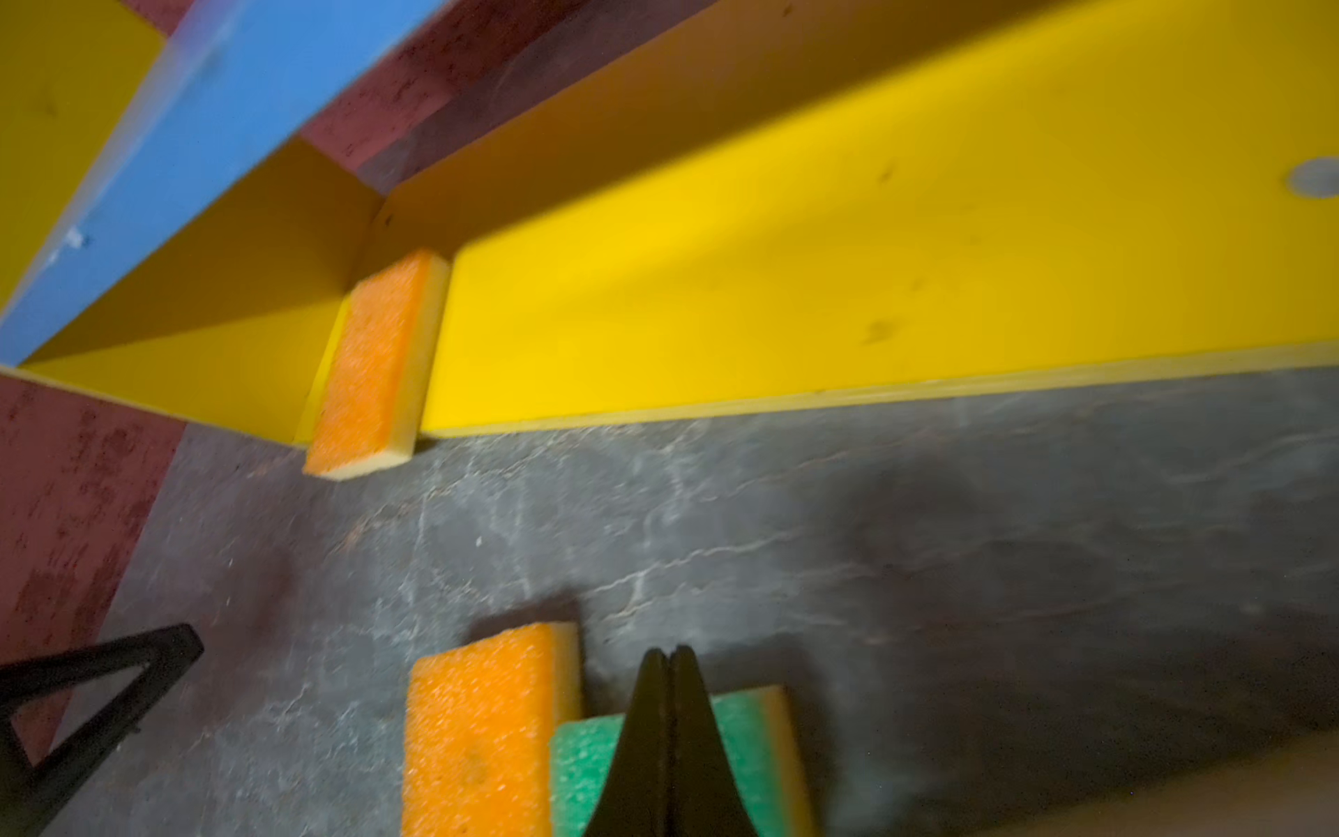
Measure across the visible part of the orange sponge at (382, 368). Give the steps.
Physical span ≈ 12.0 cm
Opposite edges: (353, 476), (414, 253)
Apparent span = √((414 - 353)² + (476 - 253)²) = 231 px
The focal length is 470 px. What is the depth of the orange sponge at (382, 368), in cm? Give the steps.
Depth = focal length · physical span / apparent span = 470 · 12.0 / 231 = 24.4 cm
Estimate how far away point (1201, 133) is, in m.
0.113
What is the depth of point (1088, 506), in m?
0.111
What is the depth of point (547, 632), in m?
0.160
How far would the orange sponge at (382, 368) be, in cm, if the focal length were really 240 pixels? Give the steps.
Depth = focal length · physical span / apparent span = 240 · 12.0 / 231 = 12.5 cm
